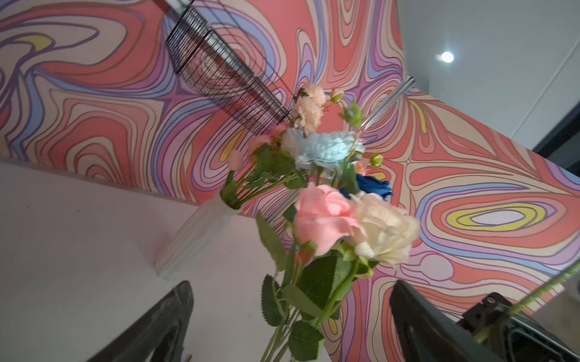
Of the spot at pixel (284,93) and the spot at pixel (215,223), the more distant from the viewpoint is the spot at pixel (284,93).
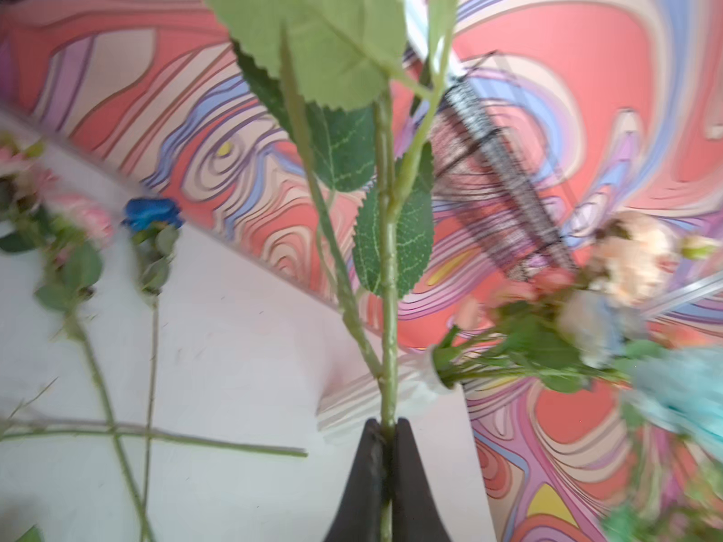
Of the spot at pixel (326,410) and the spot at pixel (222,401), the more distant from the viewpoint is the spot at pixel (326,410).
